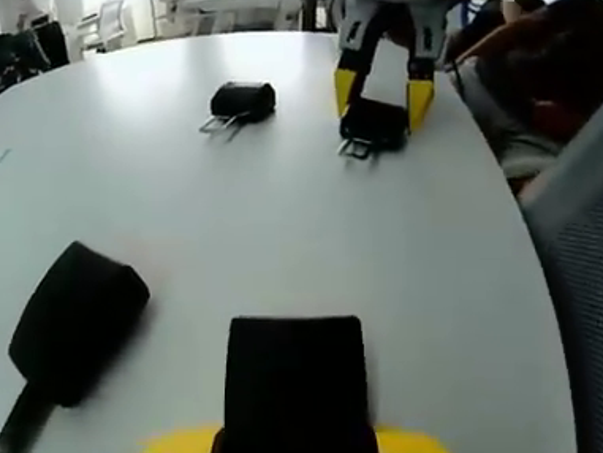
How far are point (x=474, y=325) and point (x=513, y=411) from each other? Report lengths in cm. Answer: 4.8 cm or so.
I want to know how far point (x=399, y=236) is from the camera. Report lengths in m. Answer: It's about 0.186 m away.
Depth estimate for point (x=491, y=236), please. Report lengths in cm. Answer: Around 18.9 cm.
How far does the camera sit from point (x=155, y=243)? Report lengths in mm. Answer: Somewhere near 182 mm.
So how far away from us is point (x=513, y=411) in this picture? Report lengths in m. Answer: The camera is 0.113 m from point (x=513, y=411).
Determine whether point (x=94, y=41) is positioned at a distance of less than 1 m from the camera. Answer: Nope.
